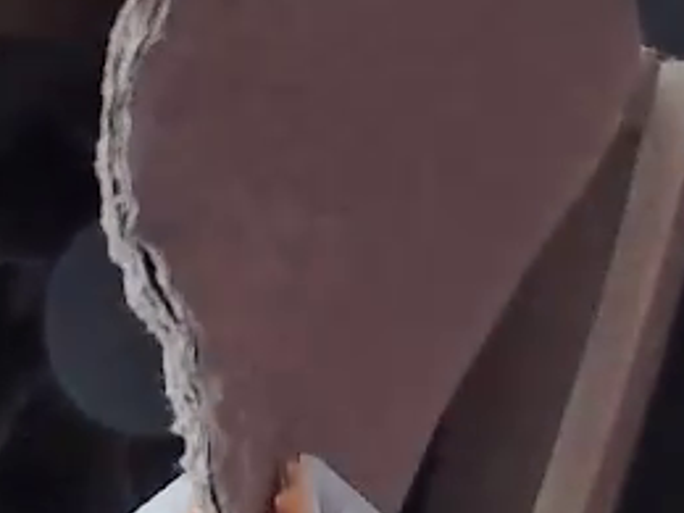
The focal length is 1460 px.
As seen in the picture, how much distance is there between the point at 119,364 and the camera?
249 mm

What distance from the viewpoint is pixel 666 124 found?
0.548 feet

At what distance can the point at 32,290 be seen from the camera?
258 mm

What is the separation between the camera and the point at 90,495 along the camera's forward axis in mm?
261

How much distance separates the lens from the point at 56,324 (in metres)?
0.25

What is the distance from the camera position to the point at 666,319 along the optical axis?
243 mm

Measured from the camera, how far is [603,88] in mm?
173

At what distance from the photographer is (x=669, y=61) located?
0.17 metres
